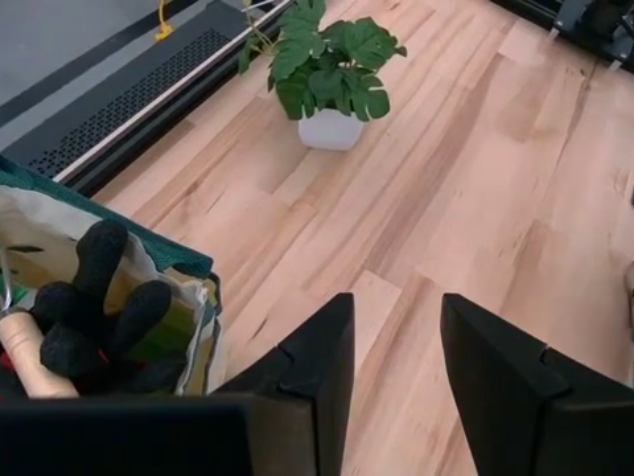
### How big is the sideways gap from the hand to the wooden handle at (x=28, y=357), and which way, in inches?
6.9 left

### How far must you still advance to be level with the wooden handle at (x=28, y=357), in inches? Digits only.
3.2

